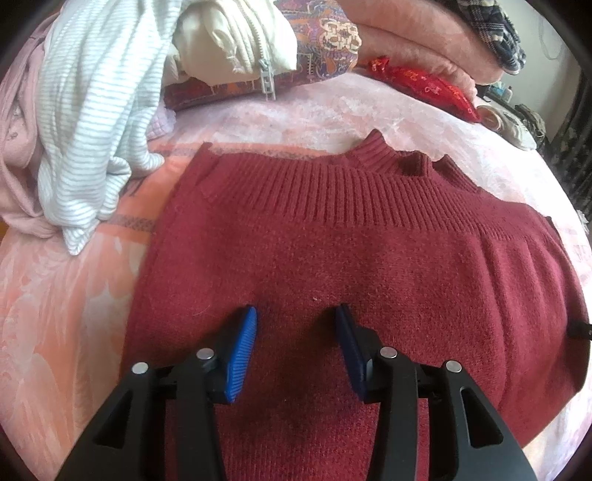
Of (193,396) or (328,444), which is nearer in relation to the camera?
(193,396)

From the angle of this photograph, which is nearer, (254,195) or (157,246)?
(157,246)

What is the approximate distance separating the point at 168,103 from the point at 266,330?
1.040 ft

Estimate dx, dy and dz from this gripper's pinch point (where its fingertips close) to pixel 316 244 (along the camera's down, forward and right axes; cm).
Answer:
(-3.9, 0.4, 1.3)

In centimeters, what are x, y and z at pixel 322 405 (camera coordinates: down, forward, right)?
(7.4, 9.0, 1.3)

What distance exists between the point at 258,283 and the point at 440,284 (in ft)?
0.364

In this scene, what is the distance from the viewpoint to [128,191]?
19.7 cm

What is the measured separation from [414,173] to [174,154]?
0.860 feet

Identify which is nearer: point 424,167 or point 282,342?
point 282,342

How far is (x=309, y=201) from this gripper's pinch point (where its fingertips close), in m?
0.073

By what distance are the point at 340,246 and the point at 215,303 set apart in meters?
0.079

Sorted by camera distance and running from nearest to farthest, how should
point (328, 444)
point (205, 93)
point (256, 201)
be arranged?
1. point (328, 444)
2. point (256, 201)
3. point (205, 93)

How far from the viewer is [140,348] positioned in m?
0.093

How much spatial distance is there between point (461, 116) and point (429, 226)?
1.440ft

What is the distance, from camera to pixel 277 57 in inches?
6.59

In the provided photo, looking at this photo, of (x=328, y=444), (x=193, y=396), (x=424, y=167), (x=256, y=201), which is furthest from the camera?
(x=424, y=167)

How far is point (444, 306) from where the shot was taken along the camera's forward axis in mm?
111

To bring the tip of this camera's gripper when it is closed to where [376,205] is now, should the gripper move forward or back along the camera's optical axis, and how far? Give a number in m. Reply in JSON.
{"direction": "forward", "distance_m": 0.022}

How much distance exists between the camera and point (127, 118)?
0.134 metres

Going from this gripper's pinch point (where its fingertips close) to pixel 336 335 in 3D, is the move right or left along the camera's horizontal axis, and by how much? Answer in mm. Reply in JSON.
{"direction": "right", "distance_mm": 21}

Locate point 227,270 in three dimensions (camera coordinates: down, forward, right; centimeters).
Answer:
(1.1, 12.6, -3.9)

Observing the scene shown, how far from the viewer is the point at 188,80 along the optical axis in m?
0.190

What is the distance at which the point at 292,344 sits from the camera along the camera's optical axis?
0.107m

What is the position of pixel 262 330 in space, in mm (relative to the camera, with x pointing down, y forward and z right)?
(41, 111, -17)

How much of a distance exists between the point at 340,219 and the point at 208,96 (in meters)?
0.275

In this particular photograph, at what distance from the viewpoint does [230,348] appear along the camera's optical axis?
8.0 cm

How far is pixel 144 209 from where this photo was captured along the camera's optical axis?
0.602 feet
